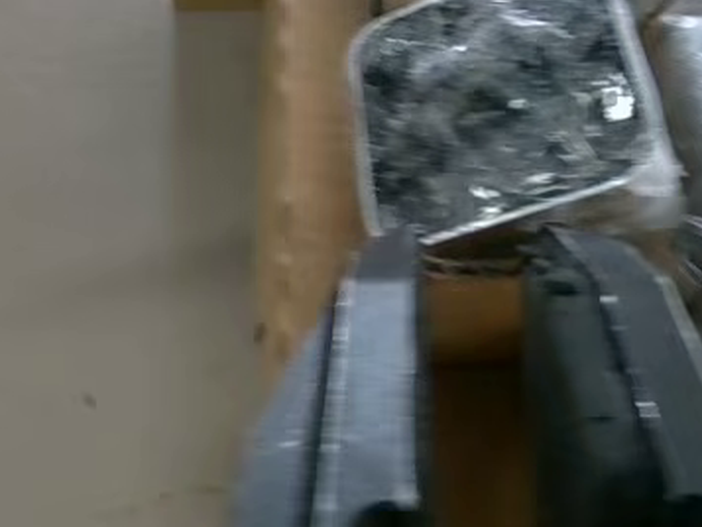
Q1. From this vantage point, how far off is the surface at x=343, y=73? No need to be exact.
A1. 127 mm

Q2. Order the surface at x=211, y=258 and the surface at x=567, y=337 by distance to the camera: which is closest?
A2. the surface at x=567, y=337

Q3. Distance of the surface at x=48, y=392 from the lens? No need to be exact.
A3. 138 mm

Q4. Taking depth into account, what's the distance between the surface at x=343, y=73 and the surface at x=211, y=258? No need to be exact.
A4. 46 mm

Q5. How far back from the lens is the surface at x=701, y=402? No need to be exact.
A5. 62 mm

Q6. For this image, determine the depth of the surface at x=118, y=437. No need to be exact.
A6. 135 mm

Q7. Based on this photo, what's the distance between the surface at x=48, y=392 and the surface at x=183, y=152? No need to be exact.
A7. 53 mm

